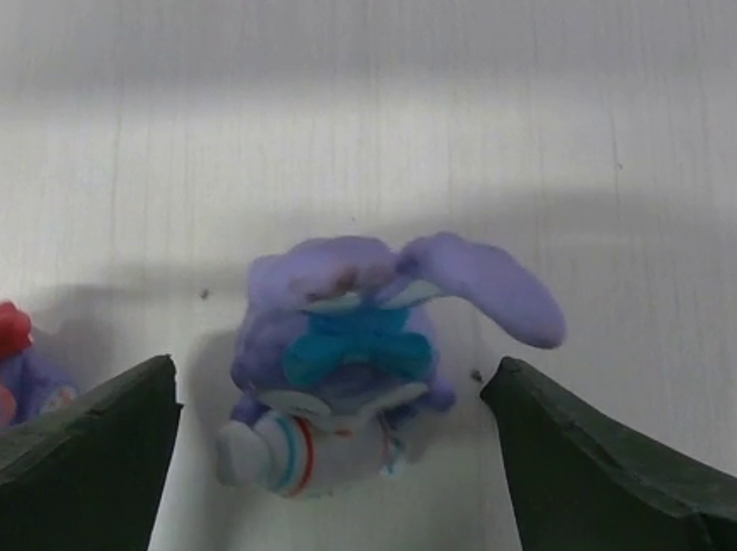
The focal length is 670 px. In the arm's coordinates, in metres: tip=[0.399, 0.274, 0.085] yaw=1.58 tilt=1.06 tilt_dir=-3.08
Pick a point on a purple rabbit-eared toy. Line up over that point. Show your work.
Purple rabbit-eared toy: pixel (336, 346)
Going straight down, the gripper lands at: (334, 375)
Error right in the picture ≈ 0.007 m
Error up in the picture ≈ 0.002 m
Picture right, in the arm's axes = (cos(yaw), sin(yaw)) = (cos(1.58), sin(1.58)) = (-0.009, 1.000)
Picture up, in the arm's axes = (-sin(yaw), cos(yaw)) = (-1.000, -0.009)
Move = error right × picture right + error up × picture up = 0.007 × (-0.009, 1.000) + 0.002 × (-1.000, -0.009) = (-0.002, 0.007) m
Goal = tip + move = (0.399, 0.274) + (-0.002, 0.007) = (0.397, 0.281) m
Distance to move = √((-0.002)² + 0.007²) = 0.007 m
Lined up before the move (within 0.02 m)? 0.007 < 0.02, so yes
